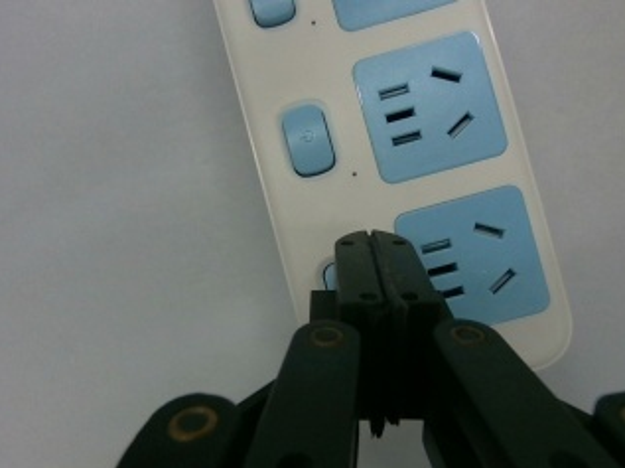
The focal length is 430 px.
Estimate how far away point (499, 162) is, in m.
0.111
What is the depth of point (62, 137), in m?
0.148
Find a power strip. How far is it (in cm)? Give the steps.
Position in the image: (411, 149)
Opposite edges: (271, 211), (523, 145)
Size in the image = sqrt((523 - 271)^2 + (211 - 145)^2) = 260 px
Physical size ≈ 6.8 cm
Depth = focal length * physical size / size in the image = 430 * 6.8 / 260 = 11.2 cm
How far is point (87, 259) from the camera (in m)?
0.147
